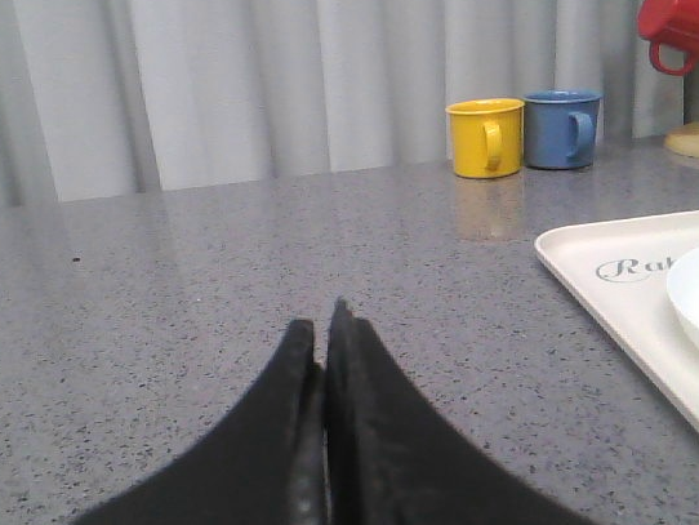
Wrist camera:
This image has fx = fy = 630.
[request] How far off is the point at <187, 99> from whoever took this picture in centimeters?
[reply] Close to 67.9 centimetres.
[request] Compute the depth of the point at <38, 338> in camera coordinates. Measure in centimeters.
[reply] It's about 39.2 centimetres away.
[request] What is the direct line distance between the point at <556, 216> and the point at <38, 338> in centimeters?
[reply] Around 38.1 centimetres.
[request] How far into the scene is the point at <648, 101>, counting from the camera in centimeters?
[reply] The depth is 72.0 centimetres.
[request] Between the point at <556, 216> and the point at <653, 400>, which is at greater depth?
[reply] The point at <556, 216> is more distant.
